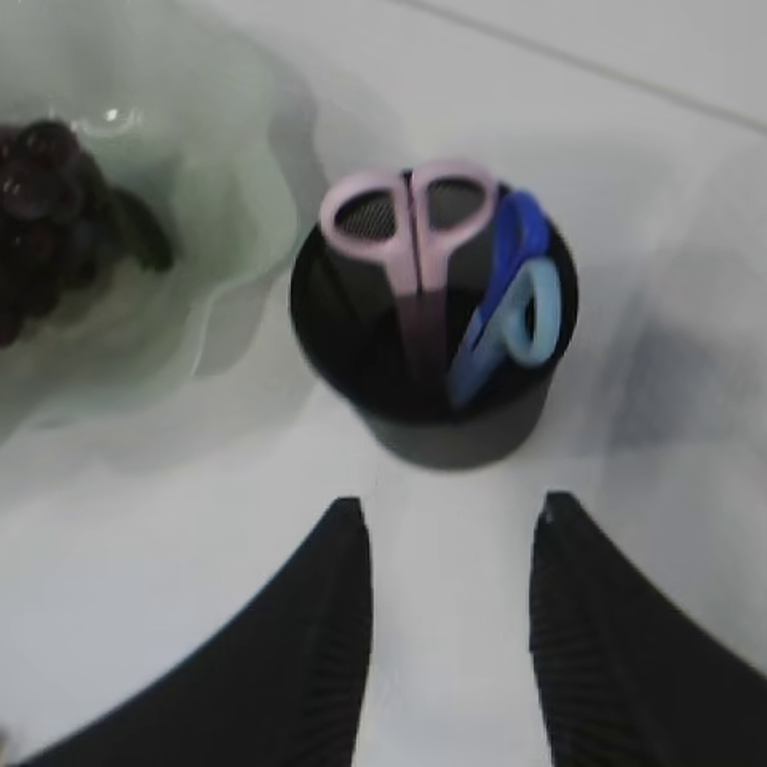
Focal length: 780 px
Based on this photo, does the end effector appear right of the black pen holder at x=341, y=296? yes
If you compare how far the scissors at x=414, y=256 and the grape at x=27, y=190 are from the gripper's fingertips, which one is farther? the grape
